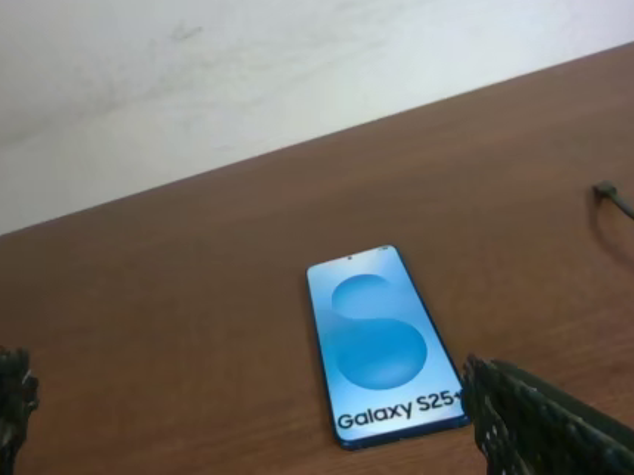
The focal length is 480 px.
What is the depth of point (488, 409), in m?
0.095
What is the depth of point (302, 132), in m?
0.620
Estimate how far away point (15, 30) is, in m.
0.542
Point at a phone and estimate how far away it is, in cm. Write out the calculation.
Position in the image: (391, 376)
Edge pixels: (322, 358), (437, 332)
Span in the image = √((437 - 322)² + (358 - 332)²) = 118 px
Actual span ≈ 7.5 cm
Distance from the camera = focal length × actual span / span in the image = 480 × 7.5 / 118 = 30.5 cm
